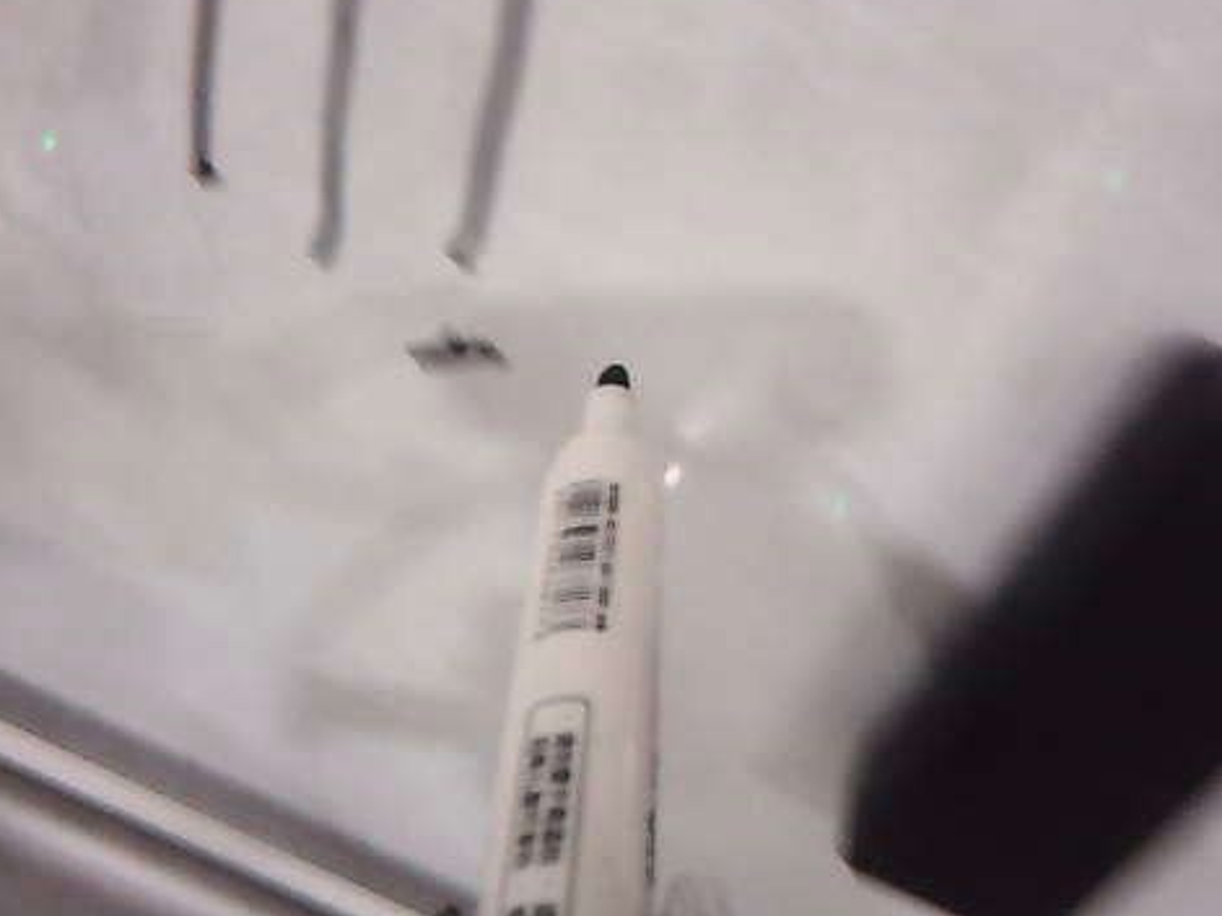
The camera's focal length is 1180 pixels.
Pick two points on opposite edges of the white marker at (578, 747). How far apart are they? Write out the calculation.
Physical size ≈ 1.4 cm
Opposite edges: (505, 742), (655, 754)
Size in the image = √((655 − 505)² + (754 − 742)²) = 150 px
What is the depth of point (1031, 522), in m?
0.222
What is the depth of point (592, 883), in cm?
9.6
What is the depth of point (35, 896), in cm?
32.4
